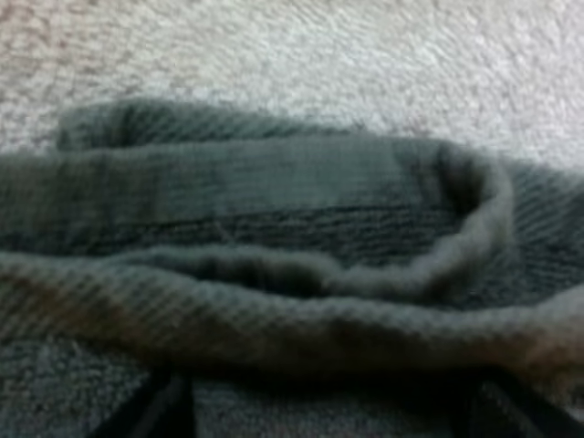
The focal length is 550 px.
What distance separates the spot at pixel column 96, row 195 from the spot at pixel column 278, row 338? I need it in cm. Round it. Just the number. 4
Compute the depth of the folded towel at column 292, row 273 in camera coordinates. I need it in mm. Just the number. 98
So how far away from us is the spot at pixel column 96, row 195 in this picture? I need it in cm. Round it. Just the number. 10
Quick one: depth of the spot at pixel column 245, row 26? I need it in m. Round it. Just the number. 0.12
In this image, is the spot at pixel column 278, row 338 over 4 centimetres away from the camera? yep
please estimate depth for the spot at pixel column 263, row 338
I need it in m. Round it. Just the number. 0.09
